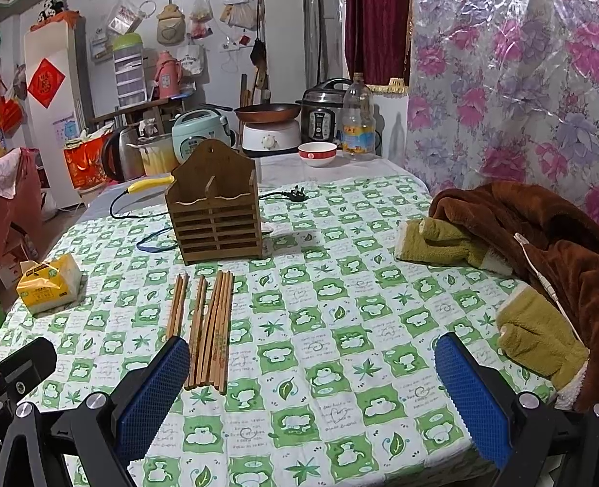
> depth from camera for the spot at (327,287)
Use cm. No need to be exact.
That's 43cm.
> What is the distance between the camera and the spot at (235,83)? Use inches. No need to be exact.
It's 88in away.
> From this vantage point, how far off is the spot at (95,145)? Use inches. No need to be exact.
Depth: 63in.
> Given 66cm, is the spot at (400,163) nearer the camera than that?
no
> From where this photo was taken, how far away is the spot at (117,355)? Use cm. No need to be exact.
Close to 33cm.
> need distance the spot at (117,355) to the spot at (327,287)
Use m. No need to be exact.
0.32m
